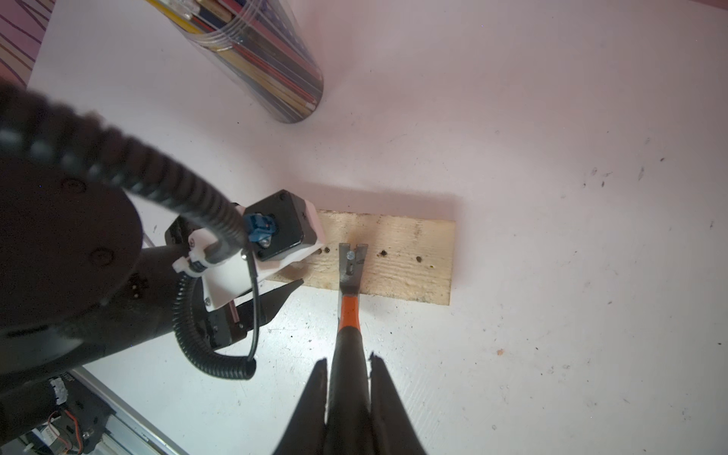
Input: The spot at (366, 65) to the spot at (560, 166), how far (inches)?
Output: My estimate is 9.5 inches.
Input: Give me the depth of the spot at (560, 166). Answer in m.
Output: 0.269 meters, roughly.
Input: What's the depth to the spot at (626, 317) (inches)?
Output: Depth: 10.1 inches.
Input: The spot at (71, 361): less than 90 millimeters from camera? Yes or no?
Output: No
